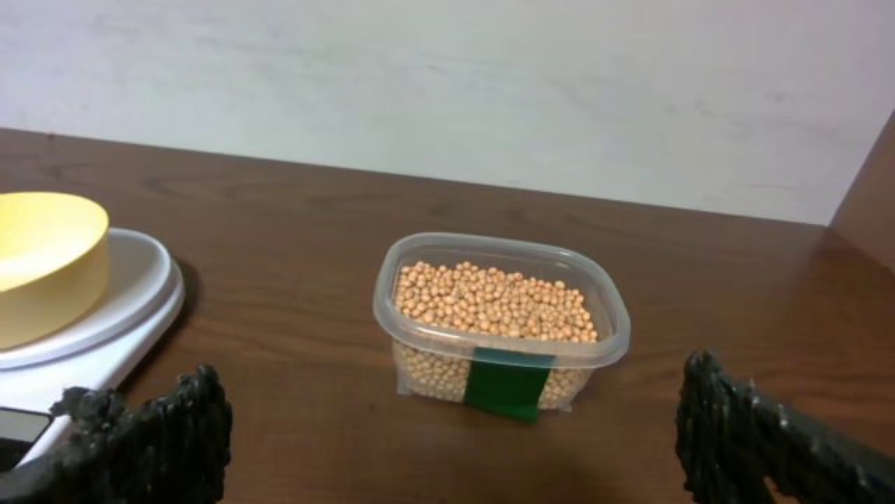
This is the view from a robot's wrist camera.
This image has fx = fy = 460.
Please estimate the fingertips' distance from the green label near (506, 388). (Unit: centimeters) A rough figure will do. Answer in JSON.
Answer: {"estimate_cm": 19}
